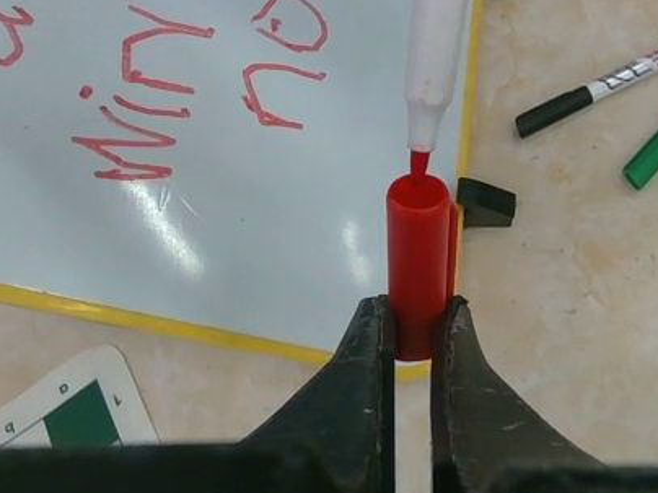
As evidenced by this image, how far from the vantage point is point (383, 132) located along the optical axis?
325mm

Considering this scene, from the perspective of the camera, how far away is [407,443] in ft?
1.078

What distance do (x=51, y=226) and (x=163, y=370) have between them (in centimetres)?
15.1

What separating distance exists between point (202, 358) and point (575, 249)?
0.658 feet

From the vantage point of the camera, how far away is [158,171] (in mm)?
276

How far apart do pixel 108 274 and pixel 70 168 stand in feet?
0.132

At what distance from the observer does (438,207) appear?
0.383 ft

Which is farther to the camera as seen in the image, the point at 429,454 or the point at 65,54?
the point at 429,454

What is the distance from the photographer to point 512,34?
384 mm

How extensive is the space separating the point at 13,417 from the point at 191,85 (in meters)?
0.231

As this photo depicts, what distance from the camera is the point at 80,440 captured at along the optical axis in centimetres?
38.9

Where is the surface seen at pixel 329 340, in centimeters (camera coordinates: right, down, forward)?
(0.1, 3.9, 29.1)

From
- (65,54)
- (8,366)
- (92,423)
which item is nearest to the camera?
(65,54)

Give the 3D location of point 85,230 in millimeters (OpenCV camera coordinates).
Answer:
(-85, -6, 260)

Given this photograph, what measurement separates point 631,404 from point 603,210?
94 millimetres

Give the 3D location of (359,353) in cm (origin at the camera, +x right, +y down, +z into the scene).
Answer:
(0.5, 1.7, 11.4)

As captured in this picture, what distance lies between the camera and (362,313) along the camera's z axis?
0.138 meters

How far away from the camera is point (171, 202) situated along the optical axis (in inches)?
10.87

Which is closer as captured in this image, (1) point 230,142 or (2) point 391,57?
(1) point 230,142

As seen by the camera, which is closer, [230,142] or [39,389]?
[230,142]

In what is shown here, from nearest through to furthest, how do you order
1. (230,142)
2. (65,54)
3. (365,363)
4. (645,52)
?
1. (365,363)
2. (65,54)
3. (230,142)
4. (645,52)

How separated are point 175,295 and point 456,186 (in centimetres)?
14.5

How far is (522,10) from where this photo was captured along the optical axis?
388 mm
